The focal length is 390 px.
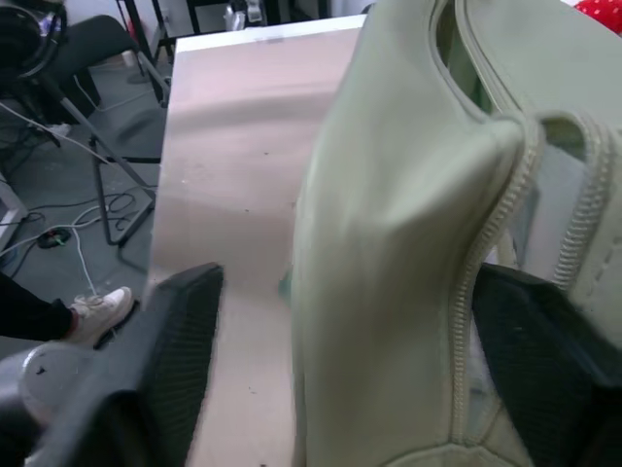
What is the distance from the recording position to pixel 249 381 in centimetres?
20.7

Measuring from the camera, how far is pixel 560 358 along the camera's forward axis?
0.064 m

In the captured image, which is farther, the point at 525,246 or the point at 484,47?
the point at 484,47

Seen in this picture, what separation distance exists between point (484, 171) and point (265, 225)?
23.8 cm

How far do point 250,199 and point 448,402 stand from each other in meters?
0.262

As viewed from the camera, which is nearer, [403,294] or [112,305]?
[403,294]

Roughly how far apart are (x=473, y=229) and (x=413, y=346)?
3.1cm

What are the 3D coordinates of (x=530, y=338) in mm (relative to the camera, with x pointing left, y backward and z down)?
(-41, -71, 19)

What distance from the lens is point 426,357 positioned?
9.3cm

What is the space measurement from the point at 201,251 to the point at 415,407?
0.729 feet

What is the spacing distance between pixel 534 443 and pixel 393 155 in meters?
0.066

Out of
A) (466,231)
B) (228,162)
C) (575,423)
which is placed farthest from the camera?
(228,162)

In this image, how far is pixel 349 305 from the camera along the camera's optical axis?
0.086 metres

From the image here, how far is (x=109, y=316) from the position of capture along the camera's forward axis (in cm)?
108.2

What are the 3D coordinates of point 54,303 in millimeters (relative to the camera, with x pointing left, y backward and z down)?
(652, -983, 175)

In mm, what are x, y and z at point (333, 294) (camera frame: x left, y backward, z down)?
(-6, -85, 13)

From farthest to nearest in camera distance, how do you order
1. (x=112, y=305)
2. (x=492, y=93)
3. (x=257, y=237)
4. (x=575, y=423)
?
(x=112, y=305) → (x=257, y=237) → (x=492, y=93) → (x=575, y=423)

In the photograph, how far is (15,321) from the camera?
0.872 metres

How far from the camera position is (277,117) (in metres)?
0.454

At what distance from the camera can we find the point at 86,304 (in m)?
1.064

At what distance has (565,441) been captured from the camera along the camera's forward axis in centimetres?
6.4

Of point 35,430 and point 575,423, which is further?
point 35,430

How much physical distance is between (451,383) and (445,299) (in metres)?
0.022
